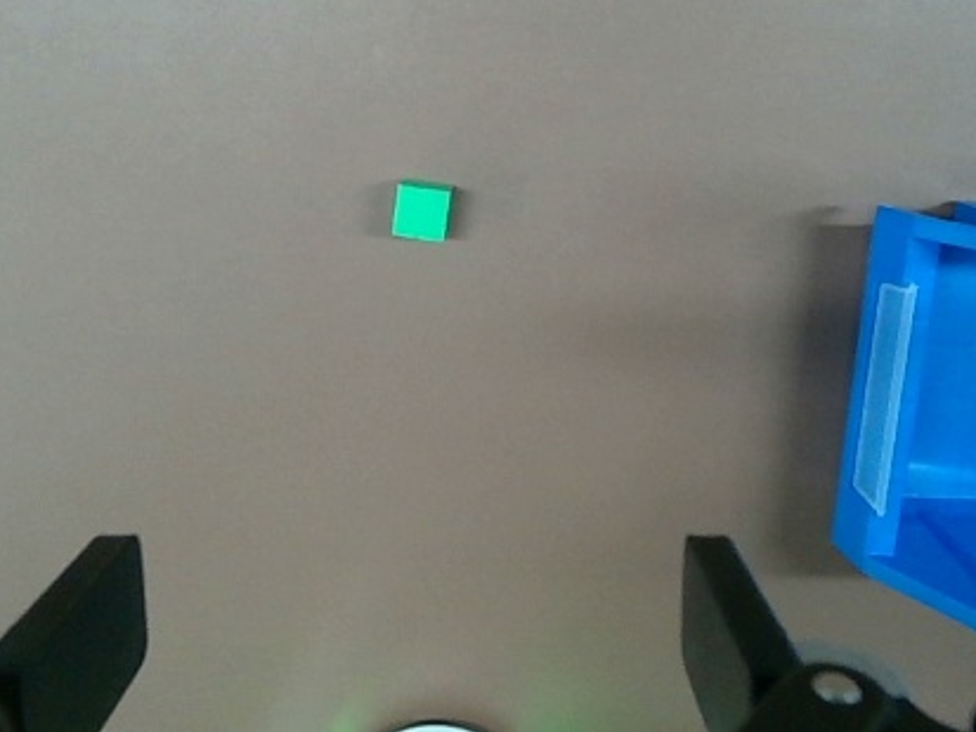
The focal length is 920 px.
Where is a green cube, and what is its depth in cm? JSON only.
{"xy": [421, 218], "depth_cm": 61.9}
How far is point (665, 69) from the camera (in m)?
0.621
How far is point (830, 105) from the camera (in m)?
0.623
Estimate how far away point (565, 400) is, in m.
0.673
